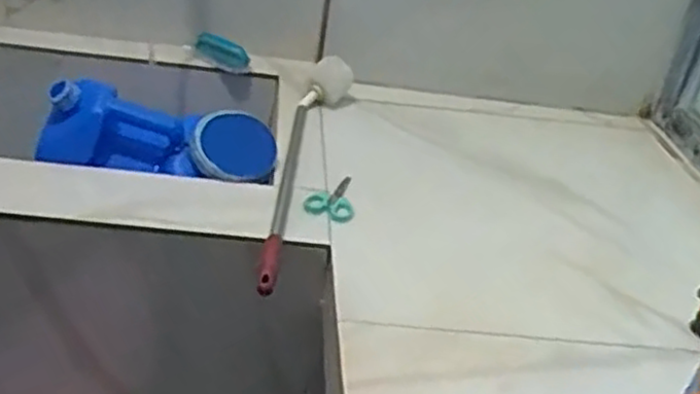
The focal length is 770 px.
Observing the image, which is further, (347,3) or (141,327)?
(347,3)

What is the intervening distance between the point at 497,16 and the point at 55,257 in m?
0.91

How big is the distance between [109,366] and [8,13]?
0.69 metres

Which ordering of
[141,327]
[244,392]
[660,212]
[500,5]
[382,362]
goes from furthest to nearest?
[500,5] > [660,212] > [244,392] > [141,327] > [382,362]

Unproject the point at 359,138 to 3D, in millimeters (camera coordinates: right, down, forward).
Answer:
(15, -90, 1183)

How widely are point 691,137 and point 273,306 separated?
753mm

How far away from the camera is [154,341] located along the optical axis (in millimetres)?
997

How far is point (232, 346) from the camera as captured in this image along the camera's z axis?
102.5 cm

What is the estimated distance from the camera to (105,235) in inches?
35.68

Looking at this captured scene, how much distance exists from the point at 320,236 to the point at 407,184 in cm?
17.9

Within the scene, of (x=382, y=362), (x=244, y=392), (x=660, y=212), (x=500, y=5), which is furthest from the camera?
(x=500, y=5)

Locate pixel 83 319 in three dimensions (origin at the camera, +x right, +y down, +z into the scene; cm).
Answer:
(-33.5, 15.4, 95.3)

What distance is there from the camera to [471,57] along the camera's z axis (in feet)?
4.76

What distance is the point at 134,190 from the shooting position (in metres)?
0.96

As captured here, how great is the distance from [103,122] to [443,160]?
480 millimetres

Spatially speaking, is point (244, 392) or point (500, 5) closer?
point (244, 392)

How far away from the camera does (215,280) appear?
95.5 cm

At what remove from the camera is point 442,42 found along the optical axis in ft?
4.73

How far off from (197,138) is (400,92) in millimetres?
436

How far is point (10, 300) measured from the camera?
91.3 cm

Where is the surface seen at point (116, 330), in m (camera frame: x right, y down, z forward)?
(-0.299, 0.172, 0.973)

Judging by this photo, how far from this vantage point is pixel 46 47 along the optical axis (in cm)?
127.6

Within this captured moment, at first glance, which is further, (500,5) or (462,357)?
(500,5)
